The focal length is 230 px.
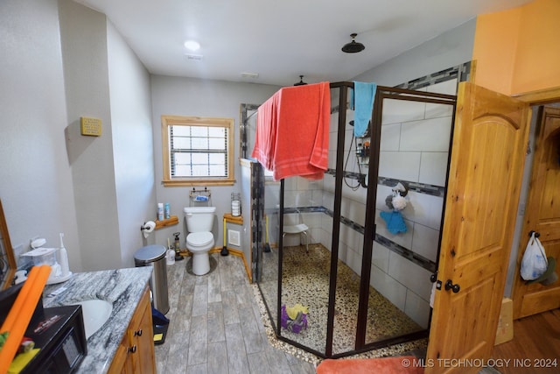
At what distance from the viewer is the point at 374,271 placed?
8.76 ft

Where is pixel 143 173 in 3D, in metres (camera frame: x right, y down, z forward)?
(-1.57, -0.15, 2.65)

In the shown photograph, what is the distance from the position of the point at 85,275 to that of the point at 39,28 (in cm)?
151

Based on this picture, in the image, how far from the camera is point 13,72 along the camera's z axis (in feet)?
3.92

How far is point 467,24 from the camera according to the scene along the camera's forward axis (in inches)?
68.0

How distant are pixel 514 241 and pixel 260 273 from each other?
101 inches

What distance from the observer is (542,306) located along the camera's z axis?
2.35 meters

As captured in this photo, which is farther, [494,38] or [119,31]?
[119,31]

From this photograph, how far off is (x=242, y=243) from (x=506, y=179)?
115 inches

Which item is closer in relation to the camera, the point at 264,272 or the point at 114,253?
the point at 114,253

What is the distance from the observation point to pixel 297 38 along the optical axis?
6.82 feet

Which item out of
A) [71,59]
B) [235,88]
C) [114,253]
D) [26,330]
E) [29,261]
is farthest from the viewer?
[235,88]

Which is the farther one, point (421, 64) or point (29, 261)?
point (421, 64)

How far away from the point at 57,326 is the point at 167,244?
281cm

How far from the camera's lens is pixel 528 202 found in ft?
6.77

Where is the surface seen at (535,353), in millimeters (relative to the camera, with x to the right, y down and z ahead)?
(2102, 1370, 1903)

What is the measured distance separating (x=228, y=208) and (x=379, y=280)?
7.61 feet

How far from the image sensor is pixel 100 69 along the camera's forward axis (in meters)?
1.73

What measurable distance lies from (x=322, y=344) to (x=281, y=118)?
1.86m

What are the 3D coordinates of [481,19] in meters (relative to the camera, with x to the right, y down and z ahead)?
(1.45, -1.20, 1.66)

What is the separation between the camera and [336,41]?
83.7 inches

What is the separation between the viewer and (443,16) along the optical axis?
1.69 metres

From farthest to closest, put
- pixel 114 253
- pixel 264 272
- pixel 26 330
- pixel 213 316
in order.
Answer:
pixel 264 272, pixel 213 316, pixel 114 253, pixel 26 330
